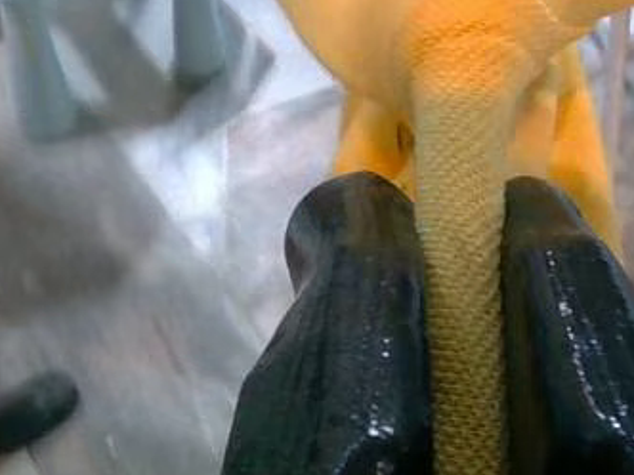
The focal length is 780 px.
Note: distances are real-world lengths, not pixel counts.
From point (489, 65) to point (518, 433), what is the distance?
37mm

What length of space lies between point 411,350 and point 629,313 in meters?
0.018

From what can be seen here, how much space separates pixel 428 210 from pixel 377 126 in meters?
0.037

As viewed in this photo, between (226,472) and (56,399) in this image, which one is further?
(56,399)

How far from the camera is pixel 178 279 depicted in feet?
3.570

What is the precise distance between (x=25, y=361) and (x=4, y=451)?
0.370 feet

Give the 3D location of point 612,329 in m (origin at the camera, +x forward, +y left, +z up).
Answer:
(0.061, -0.024, -0.007)

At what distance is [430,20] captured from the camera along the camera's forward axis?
8.3 centimetres

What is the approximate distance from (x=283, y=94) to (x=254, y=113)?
63 mm

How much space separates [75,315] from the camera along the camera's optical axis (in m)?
1.050

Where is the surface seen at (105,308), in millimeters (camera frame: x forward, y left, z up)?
(1059, 276, -92)

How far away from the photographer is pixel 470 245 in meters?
0.074

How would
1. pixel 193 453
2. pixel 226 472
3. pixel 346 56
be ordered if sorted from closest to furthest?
1. pixel 226 472
2. pixel 346 56
3. pixel 193 453

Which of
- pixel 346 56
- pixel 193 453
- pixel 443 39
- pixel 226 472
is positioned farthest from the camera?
pixel 193 453

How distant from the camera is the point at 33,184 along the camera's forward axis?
114.1 cm

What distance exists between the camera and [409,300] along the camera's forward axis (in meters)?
0.065

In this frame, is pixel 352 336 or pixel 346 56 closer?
pixel 352 336

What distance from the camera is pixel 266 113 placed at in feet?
4.086

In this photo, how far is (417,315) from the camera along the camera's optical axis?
6.4cm

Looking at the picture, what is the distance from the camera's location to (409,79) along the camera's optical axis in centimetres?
8.5

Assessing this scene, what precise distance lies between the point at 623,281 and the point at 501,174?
0.056 ft

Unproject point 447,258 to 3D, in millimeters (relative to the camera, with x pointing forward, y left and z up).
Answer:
(74, -13, -2)

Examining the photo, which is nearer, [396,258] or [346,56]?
[396,258]
